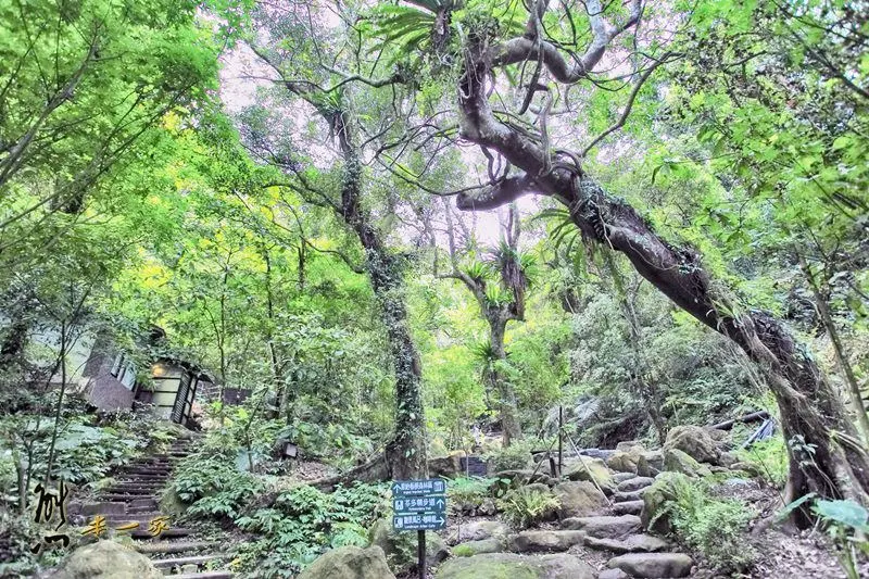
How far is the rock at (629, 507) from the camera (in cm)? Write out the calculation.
Opposite edges: (611, 507), (642, 507)
Real size ≈ 39.3 cm
Size in pixels = 642 − 611 = 31 px
Focal length ≈ 460 px
Depth = focal length × real size / size in pixels = 460 × 39.3 / 31 = 583.2 cm
